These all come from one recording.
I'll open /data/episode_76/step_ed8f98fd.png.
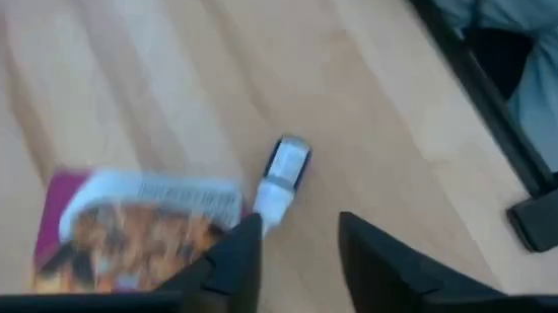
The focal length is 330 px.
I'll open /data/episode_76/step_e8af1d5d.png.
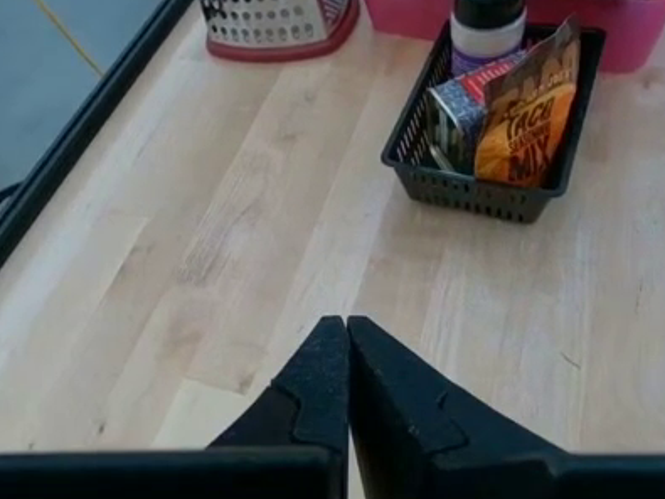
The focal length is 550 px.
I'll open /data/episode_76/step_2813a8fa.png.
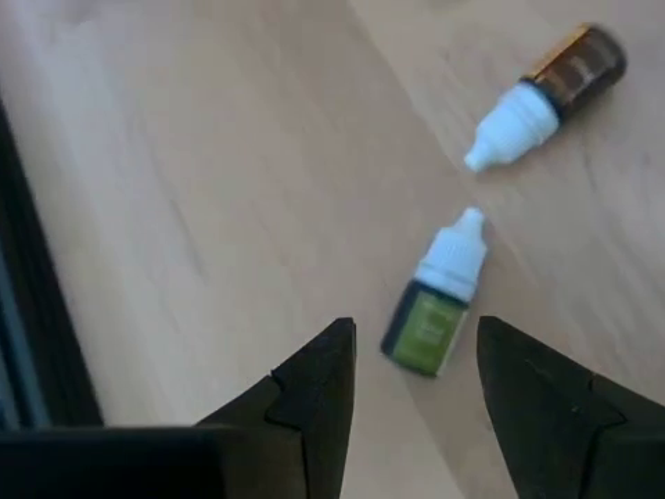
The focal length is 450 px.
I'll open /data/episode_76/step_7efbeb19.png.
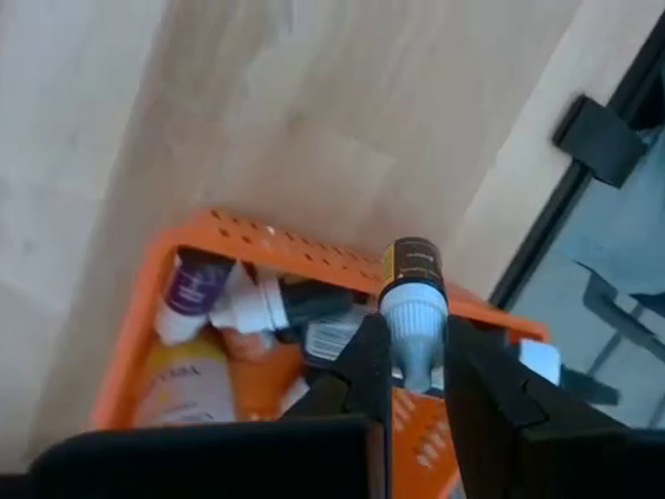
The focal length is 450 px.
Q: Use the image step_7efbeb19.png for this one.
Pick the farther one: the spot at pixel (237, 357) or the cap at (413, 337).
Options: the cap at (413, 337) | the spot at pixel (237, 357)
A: the spot at pixel (237, 357)
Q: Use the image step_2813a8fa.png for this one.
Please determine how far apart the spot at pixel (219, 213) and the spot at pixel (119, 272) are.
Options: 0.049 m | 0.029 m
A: 0.049 m
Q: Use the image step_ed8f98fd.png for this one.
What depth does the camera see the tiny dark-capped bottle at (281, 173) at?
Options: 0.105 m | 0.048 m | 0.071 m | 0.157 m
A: 0.157 m
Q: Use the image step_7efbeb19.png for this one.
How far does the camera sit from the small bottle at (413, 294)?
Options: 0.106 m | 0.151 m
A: 0.106 m
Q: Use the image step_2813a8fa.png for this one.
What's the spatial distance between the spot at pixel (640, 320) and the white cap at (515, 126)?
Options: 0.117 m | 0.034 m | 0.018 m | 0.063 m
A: 0.063 m
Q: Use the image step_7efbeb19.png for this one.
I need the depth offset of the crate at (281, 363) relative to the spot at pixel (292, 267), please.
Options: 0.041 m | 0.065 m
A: 0.065 m
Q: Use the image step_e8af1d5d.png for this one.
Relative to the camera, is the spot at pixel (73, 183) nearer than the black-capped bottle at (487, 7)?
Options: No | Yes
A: No
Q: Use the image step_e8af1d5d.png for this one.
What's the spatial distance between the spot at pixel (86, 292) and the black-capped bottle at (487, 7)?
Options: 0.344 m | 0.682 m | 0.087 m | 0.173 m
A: 0.344 m
